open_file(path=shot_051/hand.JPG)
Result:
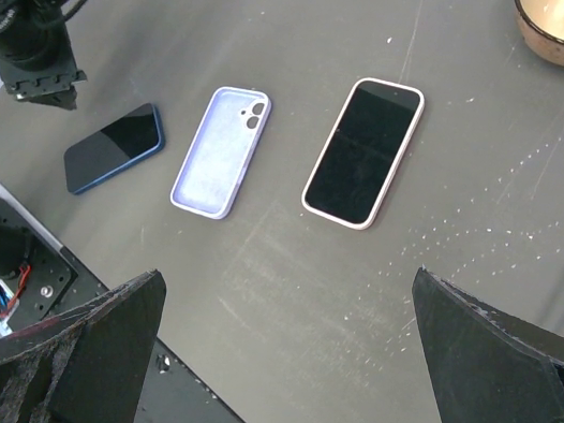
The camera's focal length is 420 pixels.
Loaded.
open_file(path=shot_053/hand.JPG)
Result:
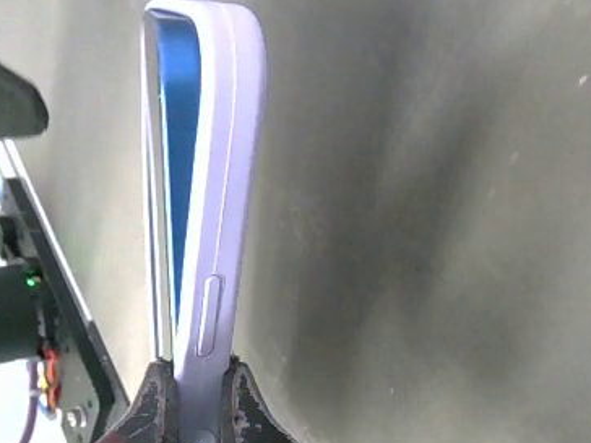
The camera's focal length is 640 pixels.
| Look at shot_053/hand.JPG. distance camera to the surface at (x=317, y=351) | 19.3 cm. |
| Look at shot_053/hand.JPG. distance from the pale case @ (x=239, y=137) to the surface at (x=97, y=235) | 23.8 cm. |
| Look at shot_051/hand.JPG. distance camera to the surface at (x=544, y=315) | 32.6 cm. |
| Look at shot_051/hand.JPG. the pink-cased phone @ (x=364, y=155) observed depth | 41.3 cm. |
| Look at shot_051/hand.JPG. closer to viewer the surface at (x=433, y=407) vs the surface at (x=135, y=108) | The surface at (x=433, y=407). |
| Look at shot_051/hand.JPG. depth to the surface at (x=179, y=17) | 57.5 cm. |
